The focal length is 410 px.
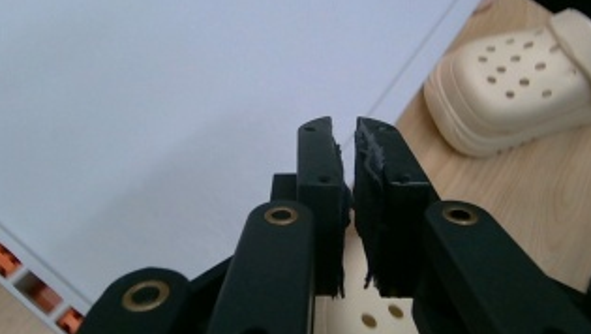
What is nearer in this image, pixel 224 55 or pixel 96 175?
pixel 96 175

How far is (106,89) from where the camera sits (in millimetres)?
137

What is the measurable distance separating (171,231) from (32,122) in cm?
5.6

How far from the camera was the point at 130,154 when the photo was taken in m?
0.129

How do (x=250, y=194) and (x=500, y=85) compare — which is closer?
(x=250, y=194)

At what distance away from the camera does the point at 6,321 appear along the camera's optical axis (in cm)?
24.7

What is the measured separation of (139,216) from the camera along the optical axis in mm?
122

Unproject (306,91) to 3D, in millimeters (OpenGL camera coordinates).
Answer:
(4, 29, -153)

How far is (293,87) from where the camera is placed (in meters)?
0.153

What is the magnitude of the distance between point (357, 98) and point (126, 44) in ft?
0.287

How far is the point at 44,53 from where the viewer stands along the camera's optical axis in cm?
13.7

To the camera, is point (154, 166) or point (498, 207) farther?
point (498, 207)

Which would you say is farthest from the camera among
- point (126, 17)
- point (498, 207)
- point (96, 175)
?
point (498, 207)

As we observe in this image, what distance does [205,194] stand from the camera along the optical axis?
0.423 feet

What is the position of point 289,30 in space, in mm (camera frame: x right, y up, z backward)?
(-2, 56, -164)

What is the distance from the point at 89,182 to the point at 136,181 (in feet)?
0.043

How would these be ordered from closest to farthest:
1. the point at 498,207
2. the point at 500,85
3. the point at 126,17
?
the point at 126,17 → the point at 500,85 → the point at 498,207

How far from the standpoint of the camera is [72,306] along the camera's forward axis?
106 millimetres

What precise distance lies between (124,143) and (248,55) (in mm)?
56

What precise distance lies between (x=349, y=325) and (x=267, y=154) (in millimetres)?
150

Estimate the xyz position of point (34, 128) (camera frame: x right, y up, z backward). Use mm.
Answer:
(-80, 12, -126)

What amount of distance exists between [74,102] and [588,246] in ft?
1.340

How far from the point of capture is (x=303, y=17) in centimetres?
16.9
